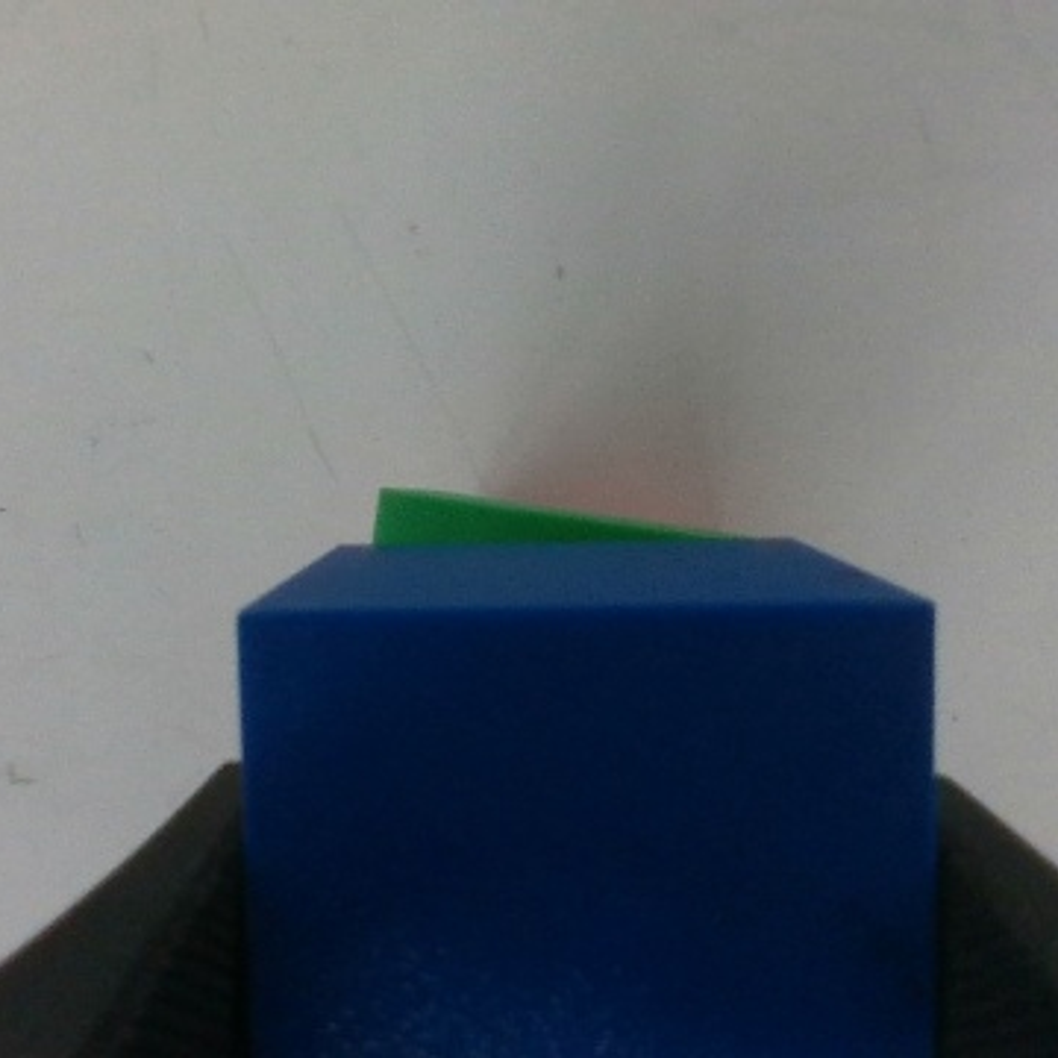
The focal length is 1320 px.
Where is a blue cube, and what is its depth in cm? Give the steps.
Location: (595, 794)
Endpoints: (245, 799), (933, 799)
Apparent size = 933 - 245 = 688 px
Physical size ≈ 5.4 cm
Distance from the camera = focal length · physical size / apparent size = 1320 · 5.4 / 688 = 10.4 cm
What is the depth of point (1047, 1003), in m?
0.081
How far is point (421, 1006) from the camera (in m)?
0.104
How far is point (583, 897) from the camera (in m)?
0.104
